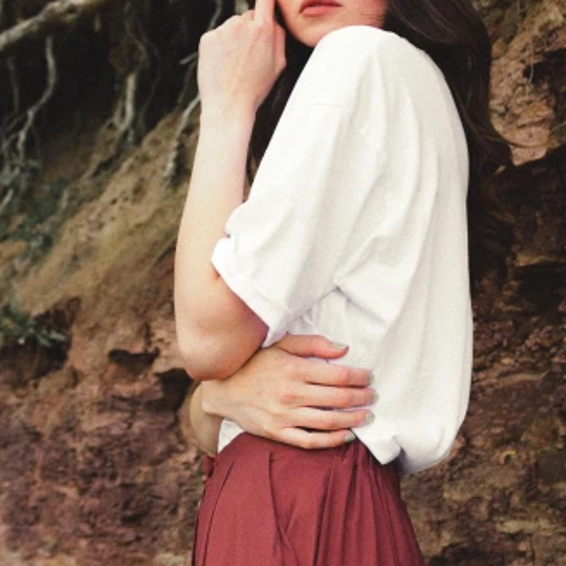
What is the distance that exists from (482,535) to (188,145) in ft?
7.31

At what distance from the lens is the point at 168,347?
14.6 feet

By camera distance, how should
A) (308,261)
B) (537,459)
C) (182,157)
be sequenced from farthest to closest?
(182,157) → (537,459) → (308,261)

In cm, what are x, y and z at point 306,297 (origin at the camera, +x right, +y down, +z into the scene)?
(4, 2, 190)

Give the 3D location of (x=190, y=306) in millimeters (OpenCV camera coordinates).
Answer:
(-156, 39, 1903)

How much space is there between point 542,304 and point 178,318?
2257mm

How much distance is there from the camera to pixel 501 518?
3.88m

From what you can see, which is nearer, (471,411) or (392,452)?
(392,452)

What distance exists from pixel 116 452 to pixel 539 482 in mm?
1703

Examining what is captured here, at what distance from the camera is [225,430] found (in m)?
2.21

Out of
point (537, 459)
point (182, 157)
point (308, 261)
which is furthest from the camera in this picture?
point (182, 157)

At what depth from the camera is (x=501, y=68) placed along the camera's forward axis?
3861 millimetres

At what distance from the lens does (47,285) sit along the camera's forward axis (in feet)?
17.0

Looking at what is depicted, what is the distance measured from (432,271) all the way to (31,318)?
3.22 meters

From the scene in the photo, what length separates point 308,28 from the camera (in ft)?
7.47

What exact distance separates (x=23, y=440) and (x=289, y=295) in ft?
10.7

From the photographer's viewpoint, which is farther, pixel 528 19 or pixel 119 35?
pixel 119 35

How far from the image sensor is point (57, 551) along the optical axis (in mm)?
4636

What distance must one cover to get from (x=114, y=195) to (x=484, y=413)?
2.20m

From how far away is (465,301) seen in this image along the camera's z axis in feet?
6.93

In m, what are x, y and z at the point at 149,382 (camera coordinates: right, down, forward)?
(-0.53, 0.40, 4.52)

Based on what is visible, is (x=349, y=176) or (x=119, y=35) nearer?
(x=349, y=176)

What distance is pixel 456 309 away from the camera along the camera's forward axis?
2.08 meters
